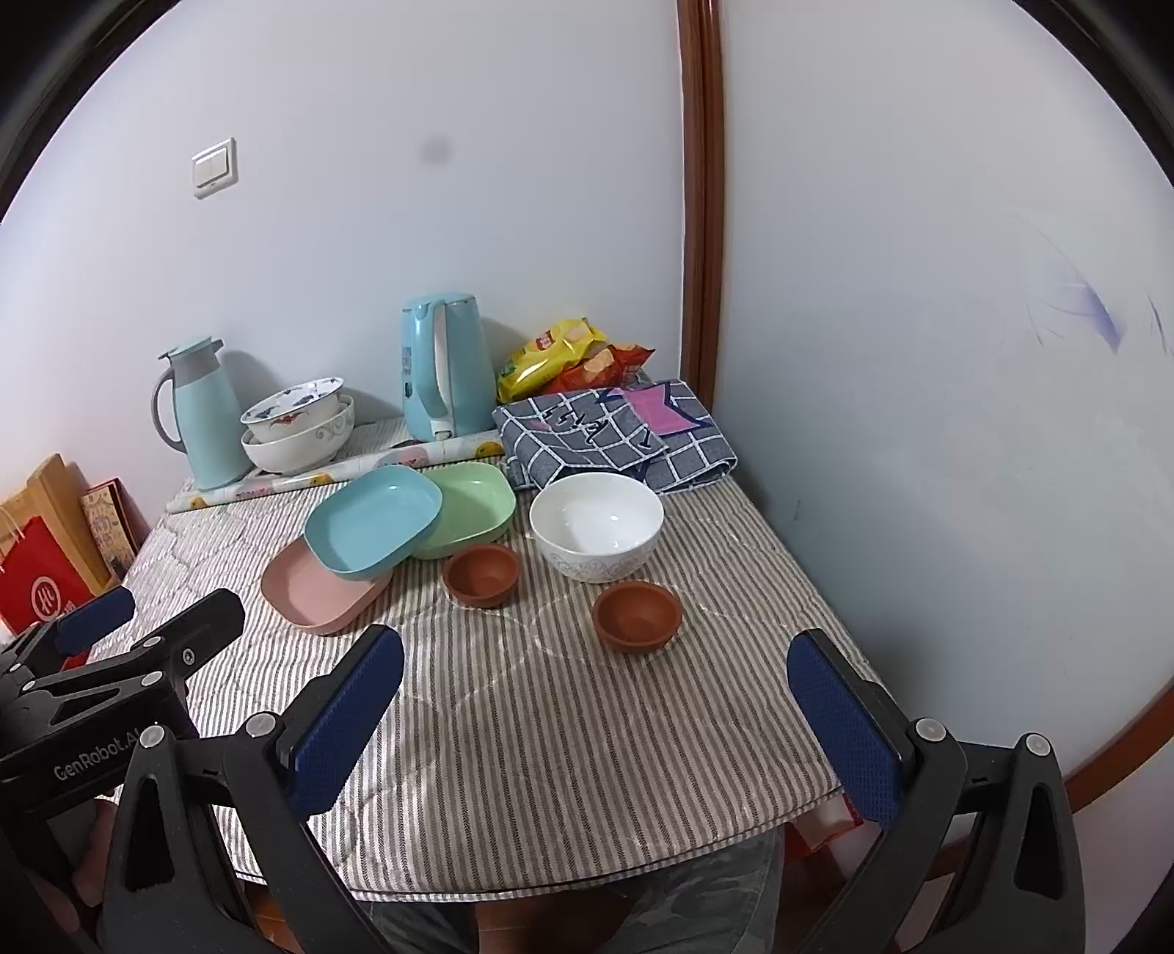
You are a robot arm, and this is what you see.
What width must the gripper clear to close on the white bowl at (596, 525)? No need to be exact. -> I'd estimate 0.12 metres.
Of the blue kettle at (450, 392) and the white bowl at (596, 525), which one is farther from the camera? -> The more distant is the blue kettle.
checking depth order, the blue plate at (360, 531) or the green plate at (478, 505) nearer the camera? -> The blue plate is closer.
